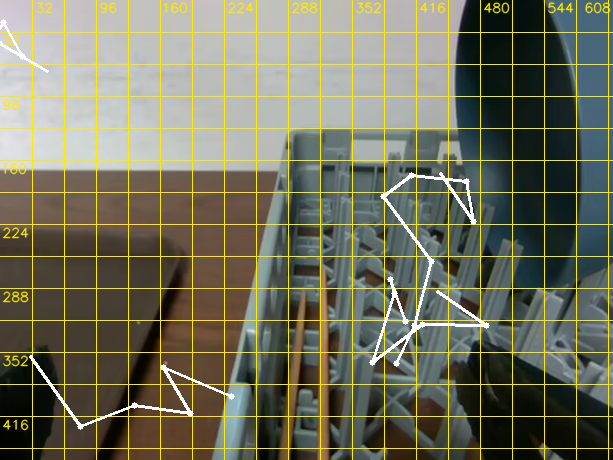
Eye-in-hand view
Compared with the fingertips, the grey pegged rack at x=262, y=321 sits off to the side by 0.5 centimeters to the right.
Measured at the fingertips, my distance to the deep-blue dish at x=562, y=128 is 29.3 centimeters.
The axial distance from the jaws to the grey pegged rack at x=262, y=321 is 10.1 centimeters.
